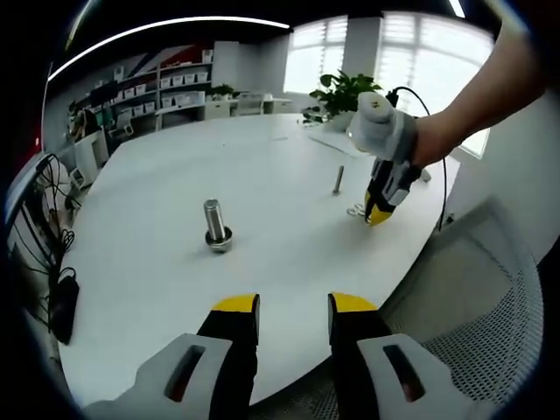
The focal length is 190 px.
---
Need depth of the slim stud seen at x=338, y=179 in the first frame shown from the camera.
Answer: 35.1 cm
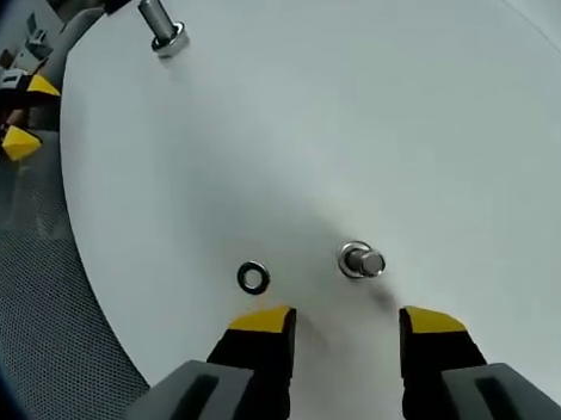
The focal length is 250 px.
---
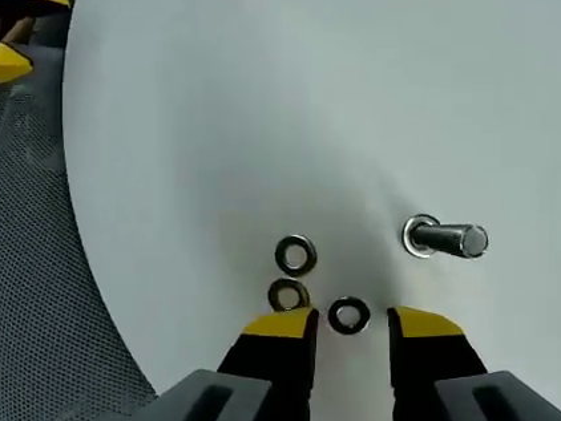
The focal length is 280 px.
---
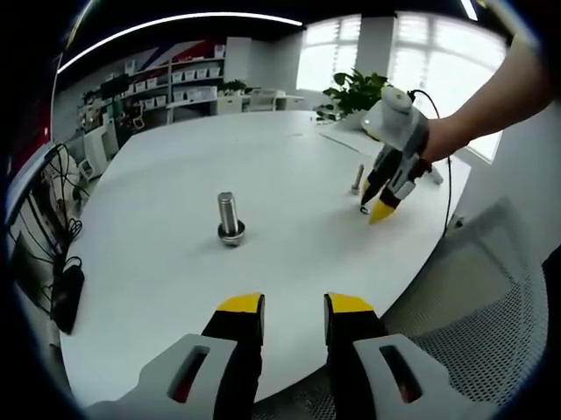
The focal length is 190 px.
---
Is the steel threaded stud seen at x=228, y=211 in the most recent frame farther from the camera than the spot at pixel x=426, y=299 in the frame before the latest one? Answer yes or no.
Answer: yes
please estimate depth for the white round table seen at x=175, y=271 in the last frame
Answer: 18.5 cm
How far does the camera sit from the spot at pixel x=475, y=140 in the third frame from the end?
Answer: 13.1 cm
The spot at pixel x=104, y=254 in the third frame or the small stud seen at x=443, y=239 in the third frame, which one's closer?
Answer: the small stud seen at x=443, y=239 in the third frame
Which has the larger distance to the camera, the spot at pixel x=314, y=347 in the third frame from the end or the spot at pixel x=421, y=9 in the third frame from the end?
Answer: the spot at pixel x=421, y=9 in the third frame from the end
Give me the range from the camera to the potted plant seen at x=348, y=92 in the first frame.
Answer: 80.2 cm
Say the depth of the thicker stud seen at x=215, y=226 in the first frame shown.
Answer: 20.6 cm
